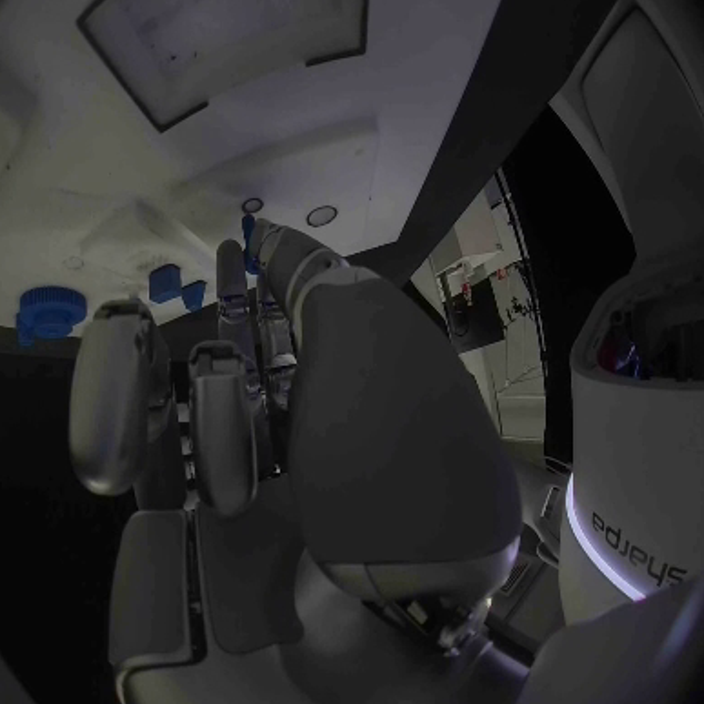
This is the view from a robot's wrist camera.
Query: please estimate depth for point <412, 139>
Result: 11.9 cm.
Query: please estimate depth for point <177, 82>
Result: 3.7 cm.
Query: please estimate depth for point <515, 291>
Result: 323.9 cm.
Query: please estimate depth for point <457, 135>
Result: 12.6 cm.
